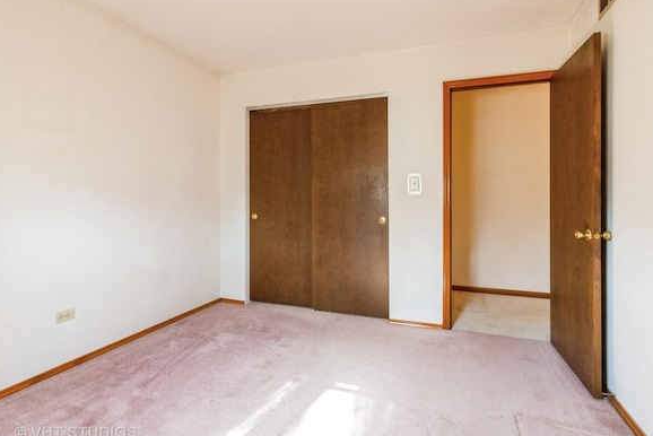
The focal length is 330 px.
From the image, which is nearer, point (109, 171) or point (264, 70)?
point (109, 171)

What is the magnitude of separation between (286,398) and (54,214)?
195cm

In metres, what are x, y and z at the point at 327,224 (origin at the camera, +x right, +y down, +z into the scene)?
(0.01, 0.06, 3.48)

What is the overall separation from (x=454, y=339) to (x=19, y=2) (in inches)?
151

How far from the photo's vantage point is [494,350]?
257 cm

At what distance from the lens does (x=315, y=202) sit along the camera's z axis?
11.5ft

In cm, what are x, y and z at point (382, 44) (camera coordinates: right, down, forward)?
(51, -157, 299)

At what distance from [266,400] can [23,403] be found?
1.38m

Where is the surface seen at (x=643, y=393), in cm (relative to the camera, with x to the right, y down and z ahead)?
(153, 85, 157)

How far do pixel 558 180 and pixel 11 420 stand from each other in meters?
3.67

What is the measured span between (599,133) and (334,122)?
2199mm

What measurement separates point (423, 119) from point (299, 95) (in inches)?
51.0

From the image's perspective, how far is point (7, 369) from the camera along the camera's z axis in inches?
81.7

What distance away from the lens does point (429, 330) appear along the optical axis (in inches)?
118

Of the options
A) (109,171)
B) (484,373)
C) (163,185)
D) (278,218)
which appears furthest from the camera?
(278,218)

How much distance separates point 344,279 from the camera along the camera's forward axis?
344 centimetres

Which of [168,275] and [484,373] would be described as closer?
[484,373]

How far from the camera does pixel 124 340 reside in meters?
2.79

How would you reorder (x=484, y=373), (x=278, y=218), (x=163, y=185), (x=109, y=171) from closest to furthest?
(x=484, y=373), (x=109, y=171), (x=163, y=185), (x=278, y=218)

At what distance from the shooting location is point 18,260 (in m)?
2.11

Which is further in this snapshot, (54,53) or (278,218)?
(278,218)

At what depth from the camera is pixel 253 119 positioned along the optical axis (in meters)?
3.80

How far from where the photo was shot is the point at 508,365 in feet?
7.65
